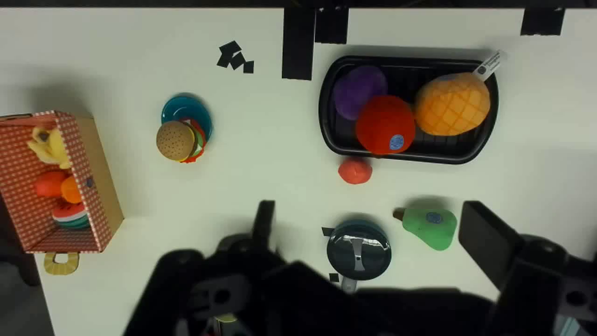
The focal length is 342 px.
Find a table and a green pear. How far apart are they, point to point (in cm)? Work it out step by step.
Table: pixel (261, 177), depth: about 63.0 cm
Green pear: pixel (431, 227), depth: about 53.4 cm
Difference across the image: about 28.5 cm
Depth difference = 63.0 - 53.4 = 9.6 cm
Distance = sqrt(difference across the image^2 + depth difference^2) = sqrt(28.5^2 + 9.6^2) = 30.1 cm
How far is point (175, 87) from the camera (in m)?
0.606
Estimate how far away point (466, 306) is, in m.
0.091
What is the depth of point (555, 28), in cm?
46.5
